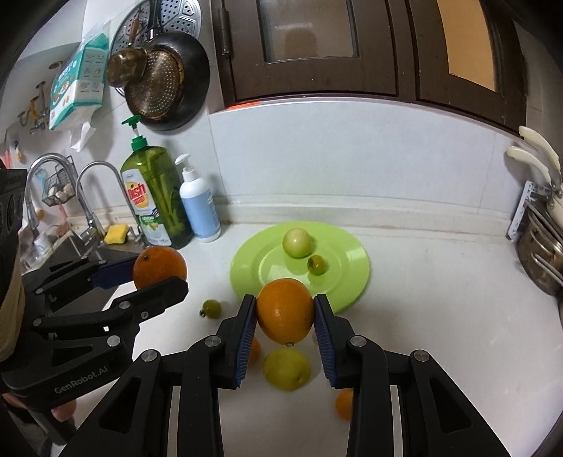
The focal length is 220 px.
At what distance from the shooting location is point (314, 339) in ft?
0.836

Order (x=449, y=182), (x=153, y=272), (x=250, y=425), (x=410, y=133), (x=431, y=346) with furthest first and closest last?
(x=449, y=182)
(x=410, y=133)
(x=431, y=346)
(x=250, y=425)
(x=153, y=272)

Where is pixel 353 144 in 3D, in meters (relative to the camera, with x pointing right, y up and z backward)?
(0.124, 0.175, -0.350)

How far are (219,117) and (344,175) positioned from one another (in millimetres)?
269

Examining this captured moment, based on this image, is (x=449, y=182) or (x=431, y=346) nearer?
(x=431, y=346)

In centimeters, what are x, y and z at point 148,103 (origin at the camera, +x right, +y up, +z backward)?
(-27.5, 28.0, -30.7)

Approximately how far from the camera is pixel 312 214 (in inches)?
17.46

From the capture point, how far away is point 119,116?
1.204 feet

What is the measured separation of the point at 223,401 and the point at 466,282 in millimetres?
417

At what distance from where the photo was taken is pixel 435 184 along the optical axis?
0.352 meters

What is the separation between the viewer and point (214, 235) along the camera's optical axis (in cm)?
44.0

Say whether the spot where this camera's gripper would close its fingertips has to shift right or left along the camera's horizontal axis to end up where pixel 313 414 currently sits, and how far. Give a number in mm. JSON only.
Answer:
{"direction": "right", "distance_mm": 30}

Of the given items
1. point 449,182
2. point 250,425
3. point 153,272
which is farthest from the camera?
point 449,182

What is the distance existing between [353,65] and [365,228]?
34.2 cm

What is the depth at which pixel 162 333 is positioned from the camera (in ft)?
0.893

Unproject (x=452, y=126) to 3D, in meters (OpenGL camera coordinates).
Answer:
(0.313, 0.215, -0.269)

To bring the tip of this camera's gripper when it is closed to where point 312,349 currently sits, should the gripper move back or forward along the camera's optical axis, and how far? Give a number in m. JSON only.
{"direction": "forward", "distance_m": 0.114}

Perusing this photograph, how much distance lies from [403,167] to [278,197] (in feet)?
0.861

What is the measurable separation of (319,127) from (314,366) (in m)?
0.372

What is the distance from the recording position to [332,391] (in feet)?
0.644

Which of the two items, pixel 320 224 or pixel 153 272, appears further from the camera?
pixel 320 224

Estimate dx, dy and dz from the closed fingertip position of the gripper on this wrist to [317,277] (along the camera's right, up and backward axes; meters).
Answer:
(0.050, -0.019, -0.203)

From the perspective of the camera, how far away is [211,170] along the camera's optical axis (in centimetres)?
43.9

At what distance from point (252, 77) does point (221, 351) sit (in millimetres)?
479

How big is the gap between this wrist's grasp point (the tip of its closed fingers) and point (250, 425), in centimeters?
17.2

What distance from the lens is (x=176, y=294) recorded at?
0.126 meters

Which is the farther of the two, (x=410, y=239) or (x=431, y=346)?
(x=410, y=239)
